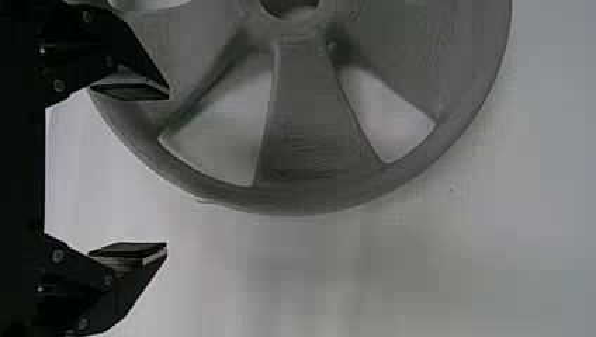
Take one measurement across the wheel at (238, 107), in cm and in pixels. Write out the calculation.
True size ≈ 24.0 cm
Endpoints: (97, 107), (480, 107)
Size in pixels = 480 - 97 = 383 px
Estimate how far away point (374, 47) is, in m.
0.218
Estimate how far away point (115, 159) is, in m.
0.237
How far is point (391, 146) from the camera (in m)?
0.233
